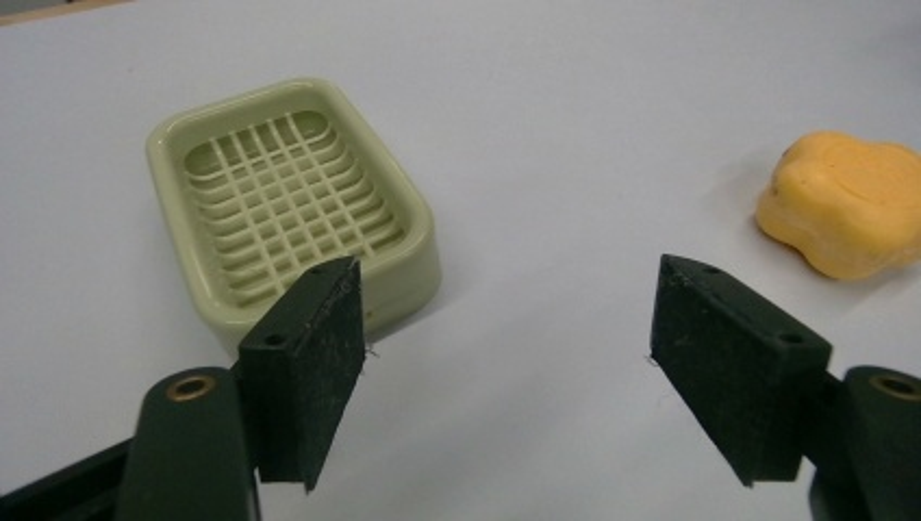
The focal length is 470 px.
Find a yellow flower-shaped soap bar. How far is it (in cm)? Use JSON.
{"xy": [839, 202], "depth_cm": 17.8}
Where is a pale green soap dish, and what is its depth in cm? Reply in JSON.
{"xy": [285, 189], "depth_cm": 19.9}
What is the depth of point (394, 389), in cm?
16.5
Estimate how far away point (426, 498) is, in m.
0.144
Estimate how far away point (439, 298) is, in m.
0.187
